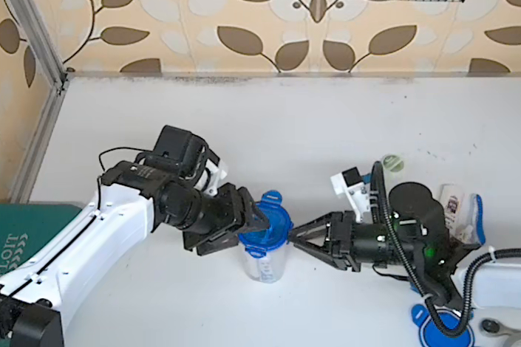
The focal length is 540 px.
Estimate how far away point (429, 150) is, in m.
1.095
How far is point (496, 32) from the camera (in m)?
1.177
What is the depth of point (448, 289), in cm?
67.5
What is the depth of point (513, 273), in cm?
58.3
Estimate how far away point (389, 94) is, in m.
1.200
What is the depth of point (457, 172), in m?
1.058
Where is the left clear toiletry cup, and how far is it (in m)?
(268, 269), 0.871 m
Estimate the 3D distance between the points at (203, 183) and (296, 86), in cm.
49.0
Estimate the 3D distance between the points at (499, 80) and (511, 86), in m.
0.029
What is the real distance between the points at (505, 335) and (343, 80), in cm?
61.3
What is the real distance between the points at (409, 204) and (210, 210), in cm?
26.5
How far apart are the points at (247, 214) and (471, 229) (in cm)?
43.5
